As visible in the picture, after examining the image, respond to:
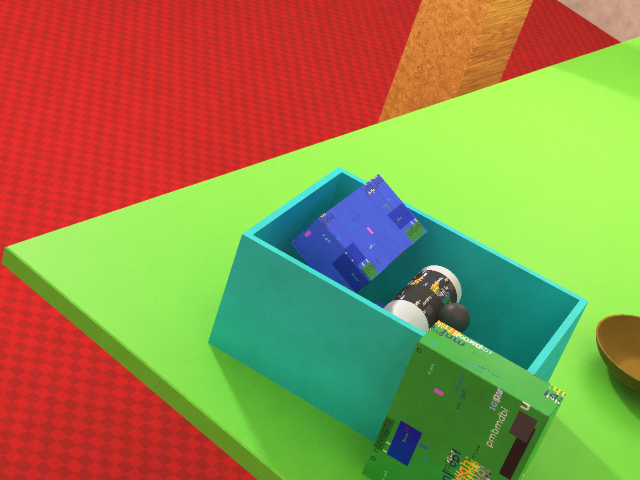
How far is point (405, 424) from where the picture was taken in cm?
147.3

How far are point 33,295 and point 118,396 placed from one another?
1.185 feet

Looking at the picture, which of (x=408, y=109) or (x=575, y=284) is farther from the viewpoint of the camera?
(x=408, y=109)

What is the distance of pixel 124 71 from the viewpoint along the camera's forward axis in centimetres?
397.7

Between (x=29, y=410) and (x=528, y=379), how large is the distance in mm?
1469

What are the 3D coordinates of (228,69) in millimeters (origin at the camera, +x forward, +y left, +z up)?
(4200, 295, 550)

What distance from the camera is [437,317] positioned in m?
1.62

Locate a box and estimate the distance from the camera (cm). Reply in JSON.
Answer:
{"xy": [359, 235], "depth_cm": 161.0}

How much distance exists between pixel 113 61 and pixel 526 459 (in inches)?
112.12

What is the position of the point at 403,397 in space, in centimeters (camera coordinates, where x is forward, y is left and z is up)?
(146.1, -9.4, -17.7)

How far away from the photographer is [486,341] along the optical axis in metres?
1.75

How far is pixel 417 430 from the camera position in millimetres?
1468

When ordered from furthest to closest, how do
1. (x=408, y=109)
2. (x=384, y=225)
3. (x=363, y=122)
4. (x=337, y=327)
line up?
(x=363, y=122)
(x=408, y=109)
(x=384, y=225)
(x=337, y=327)

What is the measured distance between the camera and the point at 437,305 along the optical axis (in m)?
1.62

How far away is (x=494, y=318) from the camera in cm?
173.6

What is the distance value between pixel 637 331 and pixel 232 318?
661 millimetres

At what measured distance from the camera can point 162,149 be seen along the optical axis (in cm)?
365.4

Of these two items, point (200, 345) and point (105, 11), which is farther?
point (105, 11)
